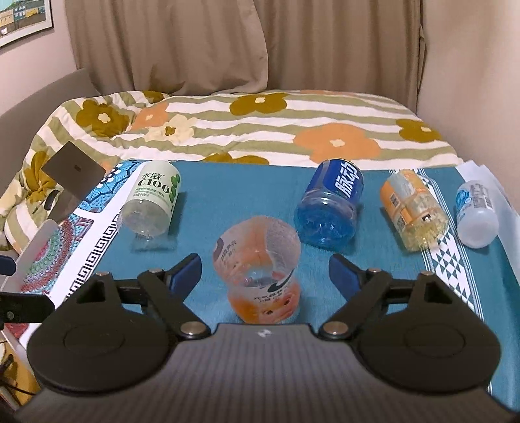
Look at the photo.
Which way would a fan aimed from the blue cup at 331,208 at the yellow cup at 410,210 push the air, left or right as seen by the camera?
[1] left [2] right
2

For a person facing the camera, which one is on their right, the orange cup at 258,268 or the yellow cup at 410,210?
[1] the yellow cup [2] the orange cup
2

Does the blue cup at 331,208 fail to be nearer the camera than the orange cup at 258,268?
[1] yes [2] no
1

